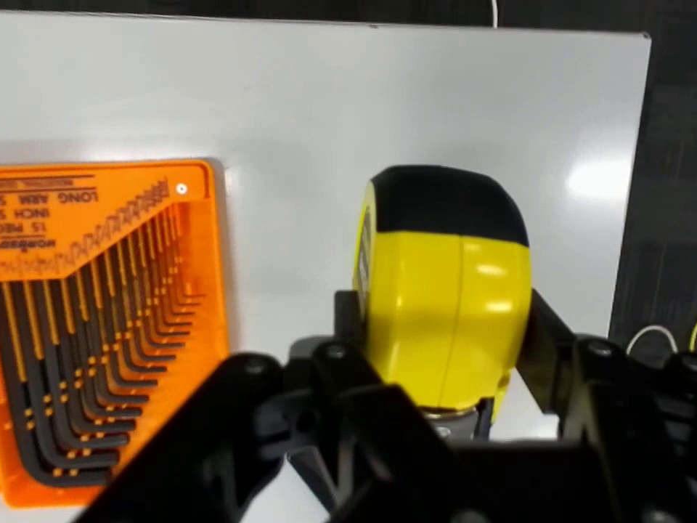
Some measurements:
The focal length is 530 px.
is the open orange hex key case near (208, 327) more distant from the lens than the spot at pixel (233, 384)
Yep.

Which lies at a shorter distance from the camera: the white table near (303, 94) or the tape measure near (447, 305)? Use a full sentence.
Of the white table near (303, 94) and the tape measure near (447, 305), the camera is closer to the tape measure.

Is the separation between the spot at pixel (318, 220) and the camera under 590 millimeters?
Yep.

